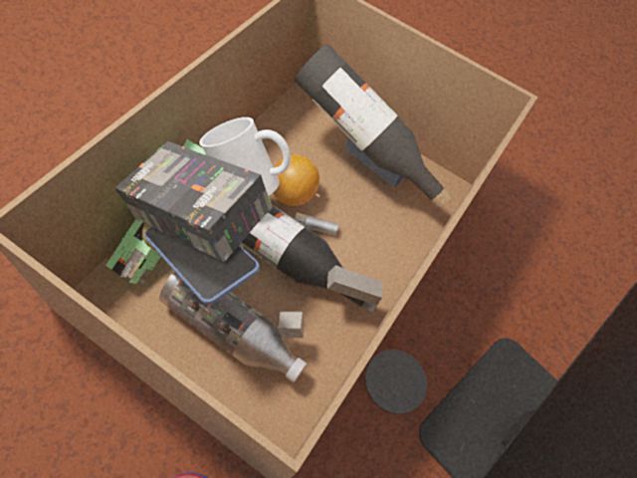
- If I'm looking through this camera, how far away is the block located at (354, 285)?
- Approx. 69.0 cm.
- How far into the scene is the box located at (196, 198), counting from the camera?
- Approx. 57.2 cm.
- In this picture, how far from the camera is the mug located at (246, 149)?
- Approx. 66.0 cm.
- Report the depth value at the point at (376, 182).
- Approx. 88.8 cm.
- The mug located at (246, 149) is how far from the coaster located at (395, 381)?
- Approx. 38.2 cm.
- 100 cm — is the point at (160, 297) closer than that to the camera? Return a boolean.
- True
